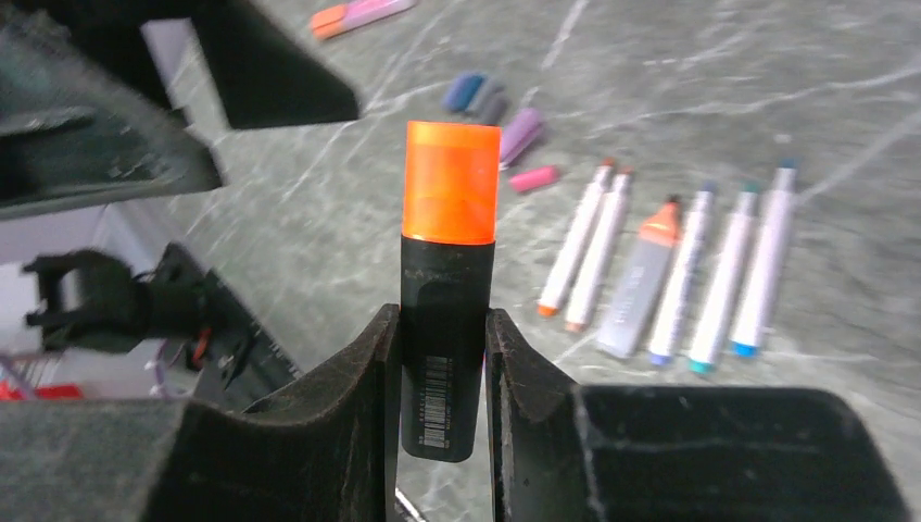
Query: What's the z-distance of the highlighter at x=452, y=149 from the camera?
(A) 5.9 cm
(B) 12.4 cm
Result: B
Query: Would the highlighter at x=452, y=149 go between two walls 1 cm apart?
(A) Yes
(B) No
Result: B
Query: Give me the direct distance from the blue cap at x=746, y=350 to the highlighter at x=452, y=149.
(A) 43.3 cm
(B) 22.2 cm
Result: B
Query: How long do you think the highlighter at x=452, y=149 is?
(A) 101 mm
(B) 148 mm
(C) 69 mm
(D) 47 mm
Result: A
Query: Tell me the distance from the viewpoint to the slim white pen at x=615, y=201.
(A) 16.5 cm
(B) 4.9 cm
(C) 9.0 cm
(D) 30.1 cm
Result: D
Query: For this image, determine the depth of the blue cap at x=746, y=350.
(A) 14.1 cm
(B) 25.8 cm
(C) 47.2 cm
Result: B
